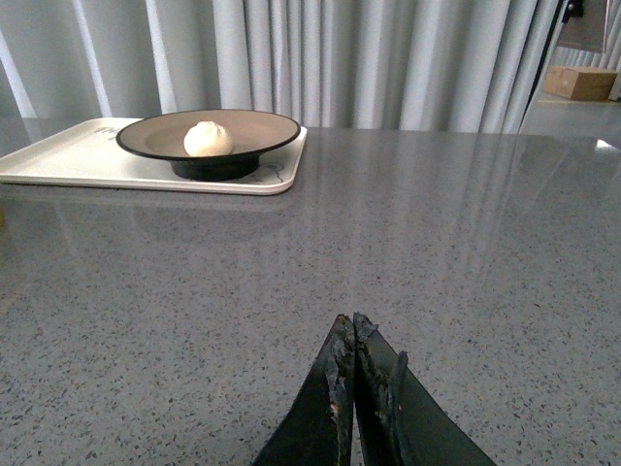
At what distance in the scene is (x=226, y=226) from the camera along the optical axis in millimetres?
376

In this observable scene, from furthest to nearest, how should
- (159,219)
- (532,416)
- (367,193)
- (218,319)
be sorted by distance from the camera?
(367,193) > (159,219) > (218,319) > (532,416)

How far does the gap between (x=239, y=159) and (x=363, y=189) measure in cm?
14.9

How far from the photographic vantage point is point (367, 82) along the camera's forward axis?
2.238ft

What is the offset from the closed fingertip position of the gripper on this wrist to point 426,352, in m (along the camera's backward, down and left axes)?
(-0.141, 0.050, -0.064)

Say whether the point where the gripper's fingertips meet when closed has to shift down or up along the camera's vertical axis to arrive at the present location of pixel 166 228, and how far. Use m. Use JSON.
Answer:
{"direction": "up", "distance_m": 0.031}

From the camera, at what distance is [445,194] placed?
45.7cm

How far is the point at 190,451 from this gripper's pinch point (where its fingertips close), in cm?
13.4

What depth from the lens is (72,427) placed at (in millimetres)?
194

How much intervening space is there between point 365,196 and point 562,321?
0.776 feet

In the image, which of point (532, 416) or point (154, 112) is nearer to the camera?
point (532, 416)

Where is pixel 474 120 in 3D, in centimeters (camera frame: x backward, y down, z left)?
(-70.5, -21.5, -30.1)

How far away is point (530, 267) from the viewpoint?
32.7cm

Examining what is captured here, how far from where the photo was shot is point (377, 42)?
0.640 m

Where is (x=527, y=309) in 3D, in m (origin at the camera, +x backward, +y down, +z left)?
(-0.279, 0.052, -0.157)

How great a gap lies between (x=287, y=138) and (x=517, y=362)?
0.368 m

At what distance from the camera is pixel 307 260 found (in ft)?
1.080

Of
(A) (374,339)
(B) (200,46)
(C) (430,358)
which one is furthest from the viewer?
(B) (200,46)

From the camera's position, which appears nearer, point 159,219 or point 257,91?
point 159,219

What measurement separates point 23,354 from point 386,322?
0.230 m

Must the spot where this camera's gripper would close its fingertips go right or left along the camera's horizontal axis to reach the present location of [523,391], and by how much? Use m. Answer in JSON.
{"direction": "right", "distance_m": 0.113}

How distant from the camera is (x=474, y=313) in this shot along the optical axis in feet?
0.902

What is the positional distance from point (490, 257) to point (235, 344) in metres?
0.233

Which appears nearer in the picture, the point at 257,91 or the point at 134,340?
the point at 134,340

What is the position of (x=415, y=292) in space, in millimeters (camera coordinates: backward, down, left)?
(-294, 42, -80)

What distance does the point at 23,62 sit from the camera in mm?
691

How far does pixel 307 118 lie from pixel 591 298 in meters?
0.548
